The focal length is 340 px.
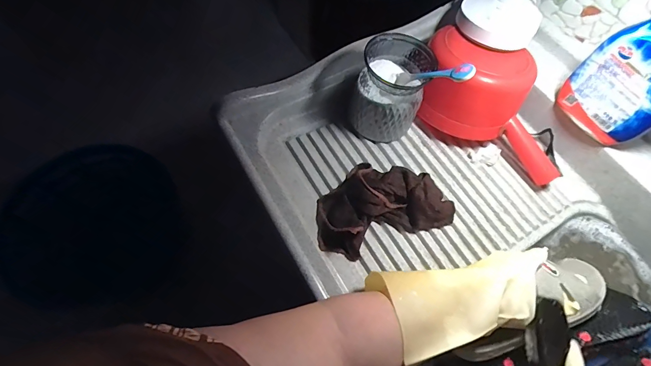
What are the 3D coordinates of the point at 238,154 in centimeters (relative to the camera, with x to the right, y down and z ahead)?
(-11.9, -3.9, 46.8)

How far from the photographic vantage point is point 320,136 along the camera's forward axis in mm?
534

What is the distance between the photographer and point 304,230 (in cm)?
43.0

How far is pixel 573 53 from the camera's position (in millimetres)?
548

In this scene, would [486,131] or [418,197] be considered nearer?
[418,197]

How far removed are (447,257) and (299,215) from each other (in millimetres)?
209

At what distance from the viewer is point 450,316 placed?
367 mm

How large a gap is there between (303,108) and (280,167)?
105 millimetres

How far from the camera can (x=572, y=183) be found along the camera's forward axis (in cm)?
55.0

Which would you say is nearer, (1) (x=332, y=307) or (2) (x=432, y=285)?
(1) (x=332, y=307)

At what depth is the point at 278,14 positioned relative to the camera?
1550 mm

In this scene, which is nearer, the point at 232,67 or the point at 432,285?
the point at 432,285

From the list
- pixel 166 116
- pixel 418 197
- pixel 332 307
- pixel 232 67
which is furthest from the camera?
pixel 232 67

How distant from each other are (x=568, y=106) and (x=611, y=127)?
0.064m

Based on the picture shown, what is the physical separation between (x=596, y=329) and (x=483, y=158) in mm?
274

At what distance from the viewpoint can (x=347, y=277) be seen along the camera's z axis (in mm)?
437

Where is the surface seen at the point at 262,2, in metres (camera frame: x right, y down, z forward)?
(-0.268, -0.768, 1.457)

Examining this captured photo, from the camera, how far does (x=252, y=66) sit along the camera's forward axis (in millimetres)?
1637

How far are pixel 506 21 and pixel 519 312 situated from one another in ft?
1.348

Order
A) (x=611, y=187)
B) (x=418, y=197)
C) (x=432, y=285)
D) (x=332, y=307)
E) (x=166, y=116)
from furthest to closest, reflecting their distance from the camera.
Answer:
(x=166, y=116) > (x=611, y=187) > (x=418, y=197) > (x=432, y=285) > (x=332, y=307)

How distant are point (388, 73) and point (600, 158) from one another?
0.341 meters

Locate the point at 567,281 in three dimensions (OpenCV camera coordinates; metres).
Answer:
(0.323, 0.131, 0.460)

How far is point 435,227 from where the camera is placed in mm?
482
